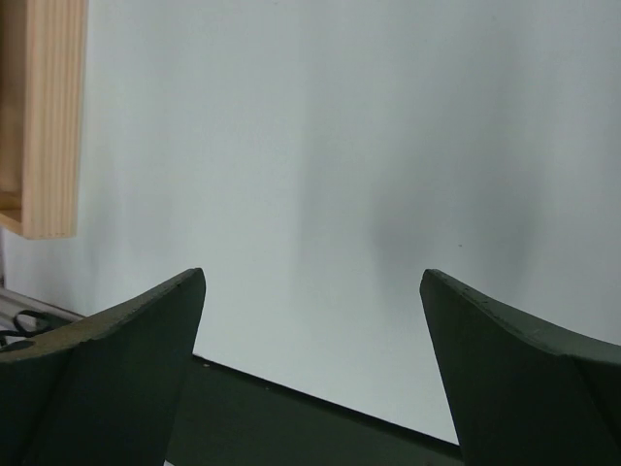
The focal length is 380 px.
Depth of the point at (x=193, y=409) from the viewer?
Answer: The point at (x=193, y=409) sits about 372 mm away.
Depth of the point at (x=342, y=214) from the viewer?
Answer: The point at (x=342, y=214) sits about 272 mm away.
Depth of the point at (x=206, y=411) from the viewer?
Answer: The point at (x=206, y=411) sits about 362 mm away.
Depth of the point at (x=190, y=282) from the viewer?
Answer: The point at (x=190, y=282) sits about 136 mm away.
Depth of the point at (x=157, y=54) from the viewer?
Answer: The point at (x=157, y=54) sits about 381 mm away.
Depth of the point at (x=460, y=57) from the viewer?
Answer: The point at (x=460, y=57) sits about 222 mm away.
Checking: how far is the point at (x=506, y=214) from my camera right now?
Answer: About 213 mm.
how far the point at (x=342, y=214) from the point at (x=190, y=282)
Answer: They're about 154 mm apart.
